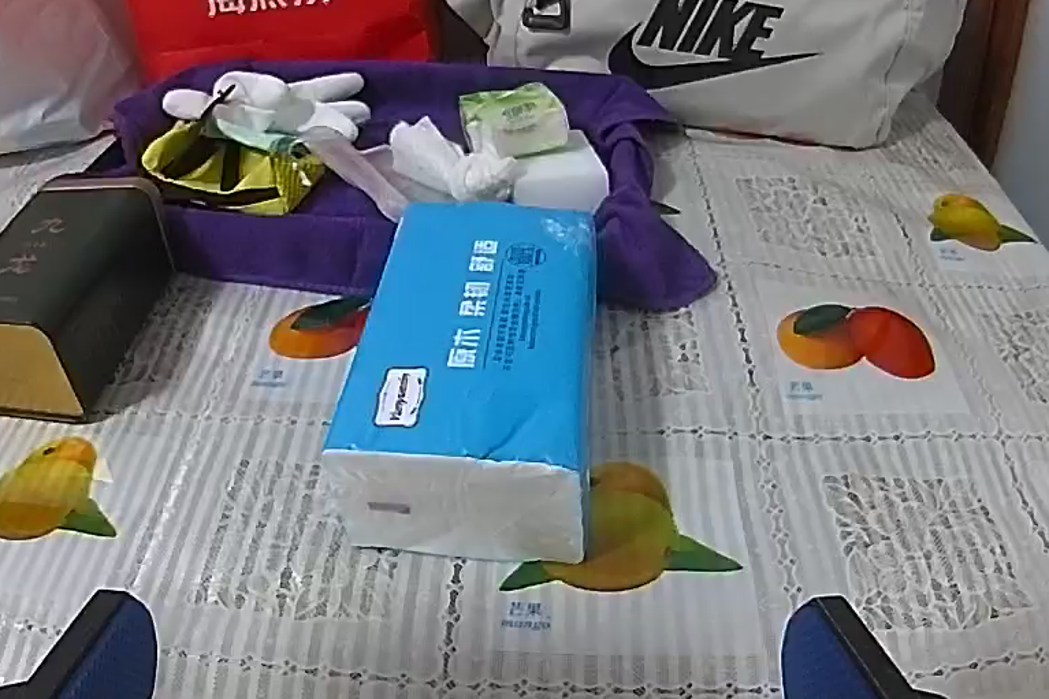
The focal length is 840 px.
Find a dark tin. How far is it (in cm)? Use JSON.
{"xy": [51, 297], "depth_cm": 34.0}
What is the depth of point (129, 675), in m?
0.098
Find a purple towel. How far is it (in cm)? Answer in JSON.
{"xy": [290, 249], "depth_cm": 42.2}
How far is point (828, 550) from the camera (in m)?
0.297
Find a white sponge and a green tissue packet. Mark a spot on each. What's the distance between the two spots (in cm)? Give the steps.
White sponge: pixel (564, 181), depth: about 42.4 cm
Green tissue packet: pixel (516, 119), depth: about 43.6 cm
Difference in the image plane: about 4.4 cm
Depth difference = 43.6 - 42.4 = 1.2 cm
Distance = sqrt(difference in the image plane^2 + depth difference^2) = sqrt(4.4^2 + 1.2^2) = 4.6 cm
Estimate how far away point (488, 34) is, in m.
0.596
